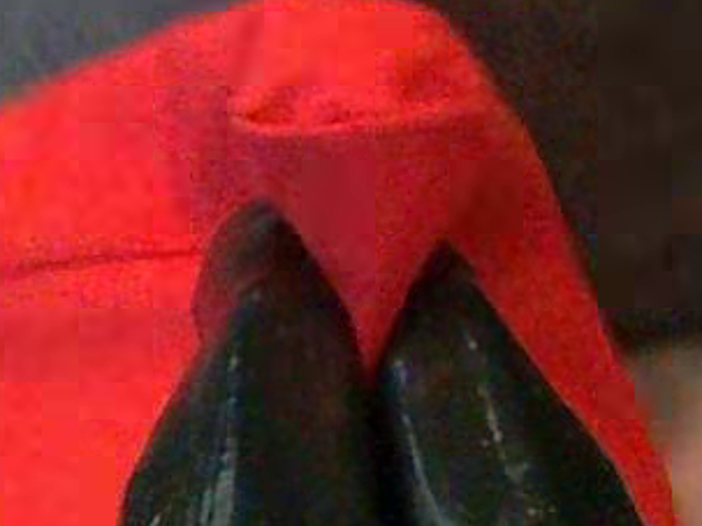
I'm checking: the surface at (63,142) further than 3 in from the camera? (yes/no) Yes
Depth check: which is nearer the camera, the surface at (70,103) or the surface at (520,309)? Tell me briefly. Closer: the surface at (520,309)
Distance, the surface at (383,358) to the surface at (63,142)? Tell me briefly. About 3 in apart.
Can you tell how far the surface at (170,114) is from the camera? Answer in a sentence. That's 5 in.
